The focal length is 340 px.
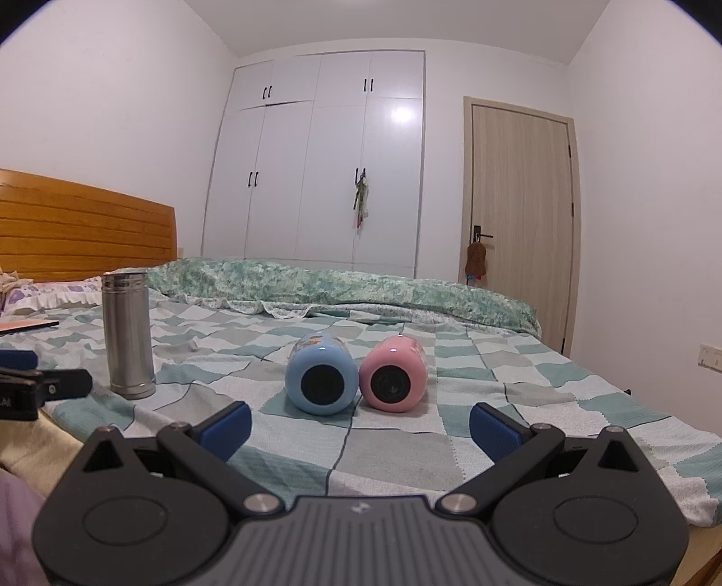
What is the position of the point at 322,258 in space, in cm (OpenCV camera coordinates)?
(-27.9, -47.6, 233.6)

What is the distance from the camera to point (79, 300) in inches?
34.93

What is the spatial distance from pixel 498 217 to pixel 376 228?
2.850 ft

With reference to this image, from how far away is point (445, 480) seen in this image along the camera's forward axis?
22.5 centimetres

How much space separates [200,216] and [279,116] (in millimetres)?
1033

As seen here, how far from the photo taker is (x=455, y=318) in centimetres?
106.2

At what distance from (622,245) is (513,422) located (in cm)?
212.7

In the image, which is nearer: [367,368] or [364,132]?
[367,368]

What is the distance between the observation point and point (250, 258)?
242.6 cm

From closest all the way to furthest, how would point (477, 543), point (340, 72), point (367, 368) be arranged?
1. point (477, 543)
2. point (367, 368)
3. point (340, 72)

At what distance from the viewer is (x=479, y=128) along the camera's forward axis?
2.047 meters

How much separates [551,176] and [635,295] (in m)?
1.124

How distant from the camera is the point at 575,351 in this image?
2081 millimetres

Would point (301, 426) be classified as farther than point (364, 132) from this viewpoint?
No

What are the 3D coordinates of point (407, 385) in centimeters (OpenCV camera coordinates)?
(5.0, 6.7, 36.8)

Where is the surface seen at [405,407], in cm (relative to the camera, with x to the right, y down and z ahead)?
(4.9, 9.4, 37.3)

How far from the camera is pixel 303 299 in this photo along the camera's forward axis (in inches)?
45.48

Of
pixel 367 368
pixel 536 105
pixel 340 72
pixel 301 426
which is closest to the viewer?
pixel 301 426

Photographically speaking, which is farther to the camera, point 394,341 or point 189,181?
point 189,181

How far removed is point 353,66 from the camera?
2113 mm

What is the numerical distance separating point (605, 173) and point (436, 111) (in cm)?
129.8

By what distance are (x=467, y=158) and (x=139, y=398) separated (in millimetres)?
2403

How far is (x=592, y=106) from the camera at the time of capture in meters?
1.608
